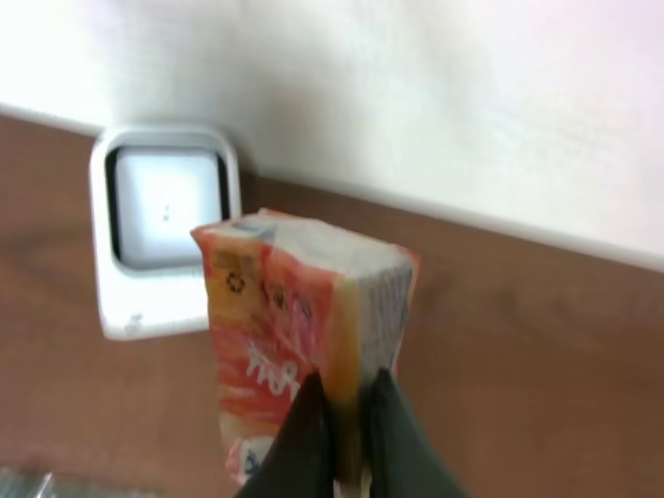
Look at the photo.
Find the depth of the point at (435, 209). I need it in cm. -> Looks like 44.3 centimetres.
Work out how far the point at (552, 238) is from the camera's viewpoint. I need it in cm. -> Depth: 49.3 centimetres.
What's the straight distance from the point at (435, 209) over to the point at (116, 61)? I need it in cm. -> About 29.7 centimetres.
